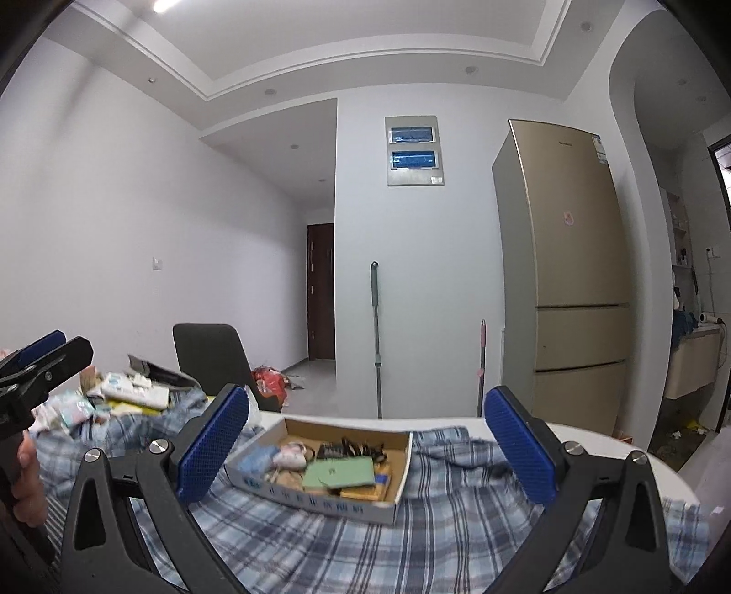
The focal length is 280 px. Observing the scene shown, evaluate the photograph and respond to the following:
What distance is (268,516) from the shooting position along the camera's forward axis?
25.7 centimetres

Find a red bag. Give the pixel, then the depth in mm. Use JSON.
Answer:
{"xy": [270, 382], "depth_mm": 2386}

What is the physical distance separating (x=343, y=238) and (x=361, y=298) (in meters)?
0.36

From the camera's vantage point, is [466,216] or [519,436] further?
[466,216]

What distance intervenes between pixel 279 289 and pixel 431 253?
98.56 inches

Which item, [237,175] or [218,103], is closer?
[218,103]

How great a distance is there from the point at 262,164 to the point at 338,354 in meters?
2.30

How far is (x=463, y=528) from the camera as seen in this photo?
0.729 feet

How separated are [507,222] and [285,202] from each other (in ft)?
10.28

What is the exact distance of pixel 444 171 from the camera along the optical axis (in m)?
1.44

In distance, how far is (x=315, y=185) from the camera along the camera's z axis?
3.39 m

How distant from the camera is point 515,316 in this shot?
119.9 centimetres

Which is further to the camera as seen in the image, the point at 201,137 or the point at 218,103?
the point at 201,137

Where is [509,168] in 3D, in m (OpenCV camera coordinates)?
(0.672, -0.633, 1.068)

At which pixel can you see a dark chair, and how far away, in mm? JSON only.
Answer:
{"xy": [210, 357], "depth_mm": 1017}

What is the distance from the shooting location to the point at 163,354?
1.62 m

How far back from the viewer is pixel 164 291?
5.392 feet

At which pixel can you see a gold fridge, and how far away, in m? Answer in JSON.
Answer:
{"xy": [571, 274], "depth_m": 0.872}

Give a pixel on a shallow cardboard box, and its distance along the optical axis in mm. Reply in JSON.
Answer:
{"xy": [320, 496], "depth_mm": 267}

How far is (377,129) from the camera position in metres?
1.50

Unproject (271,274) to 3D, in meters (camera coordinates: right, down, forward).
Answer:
(-1.139, -0.373, 3.313)
